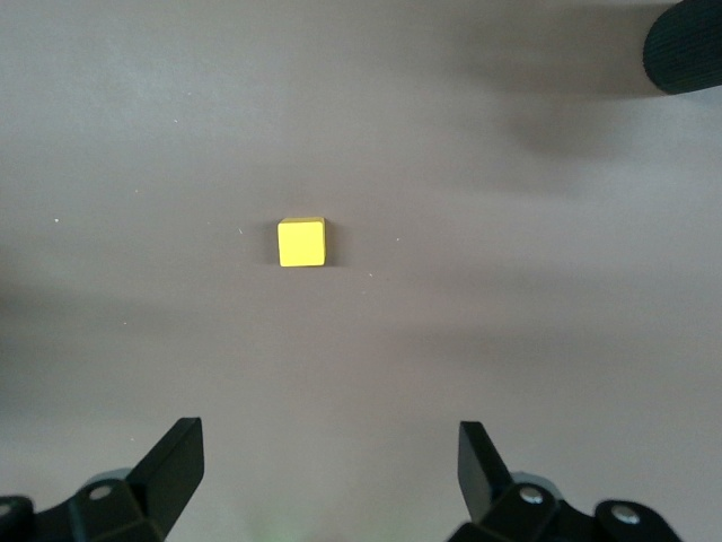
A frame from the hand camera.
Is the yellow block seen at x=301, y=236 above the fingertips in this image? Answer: yes
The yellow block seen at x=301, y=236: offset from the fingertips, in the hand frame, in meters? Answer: left by 0.055 metres, then up by 0.062 metres, then forward by 0.333 metres
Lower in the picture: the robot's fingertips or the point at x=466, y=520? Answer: the point at x=466, y=520
